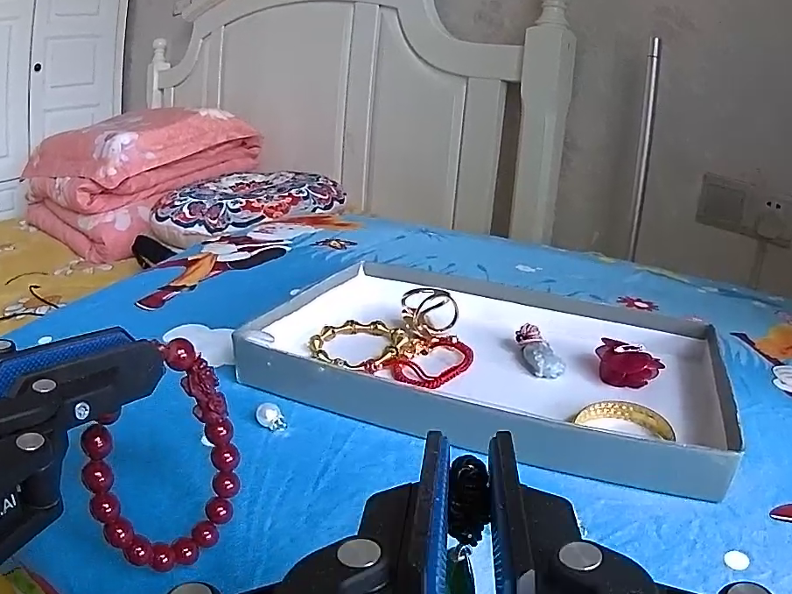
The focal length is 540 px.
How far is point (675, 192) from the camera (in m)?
0.872
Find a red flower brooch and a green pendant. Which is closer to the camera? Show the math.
Red flower brooch: at (625, 365), depth ~ 33.3 cm
Green pendant: at (464, 583), depth ~ 10.8 cm
Depths: 10.8 < 33.3
Answer: green pendant
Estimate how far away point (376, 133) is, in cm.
111.4
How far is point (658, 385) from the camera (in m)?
0.346
